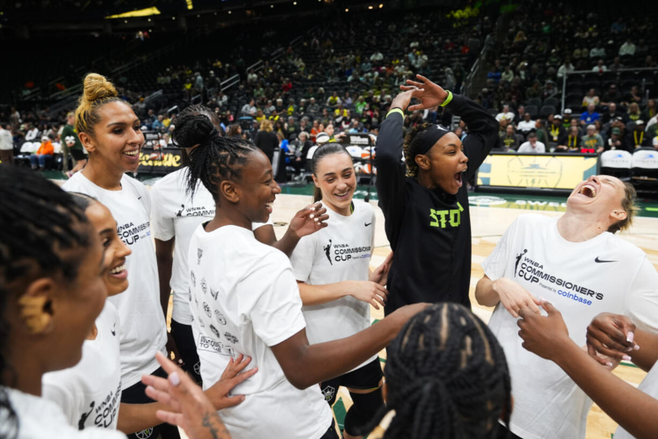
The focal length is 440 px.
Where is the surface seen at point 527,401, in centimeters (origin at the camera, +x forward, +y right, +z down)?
(166, 75, 68)

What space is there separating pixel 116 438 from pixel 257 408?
2.11ft

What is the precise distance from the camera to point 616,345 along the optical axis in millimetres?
1344

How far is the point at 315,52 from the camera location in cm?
2370

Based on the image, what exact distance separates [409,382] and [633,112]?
12932 millimetres

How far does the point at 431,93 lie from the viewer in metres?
2.29

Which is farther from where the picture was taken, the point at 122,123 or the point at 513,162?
the point at 513,162

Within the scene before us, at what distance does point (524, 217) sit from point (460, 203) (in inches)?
12.9

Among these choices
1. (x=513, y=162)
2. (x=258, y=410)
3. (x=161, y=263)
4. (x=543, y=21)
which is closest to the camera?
(x=258, y=410)

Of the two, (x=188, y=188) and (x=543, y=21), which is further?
(x=543, y=21)

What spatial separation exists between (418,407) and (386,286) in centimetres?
139

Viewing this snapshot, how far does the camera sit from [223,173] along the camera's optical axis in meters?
1.53

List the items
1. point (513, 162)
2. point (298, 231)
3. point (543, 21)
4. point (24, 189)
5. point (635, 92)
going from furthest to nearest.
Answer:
point (543, 21)
point (635, 92)
point (513, 162)
point (298, 231)
point (24, 189)

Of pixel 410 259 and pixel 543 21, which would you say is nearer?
pixel 410 259

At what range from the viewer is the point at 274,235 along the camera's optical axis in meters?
2.24

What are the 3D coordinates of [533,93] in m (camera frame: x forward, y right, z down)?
(14.16, 6.57, -4.05)

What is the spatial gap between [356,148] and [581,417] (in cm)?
886

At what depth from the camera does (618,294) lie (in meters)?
1.58

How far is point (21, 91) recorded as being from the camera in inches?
1059

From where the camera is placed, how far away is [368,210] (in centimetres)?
239

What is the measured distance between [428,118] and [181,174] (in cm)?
1204

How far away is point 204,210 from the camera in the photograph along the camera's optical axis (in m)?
2.32

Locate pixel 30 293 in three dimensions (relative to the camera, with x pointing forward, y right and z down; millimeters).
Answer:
(707, -477, 119)
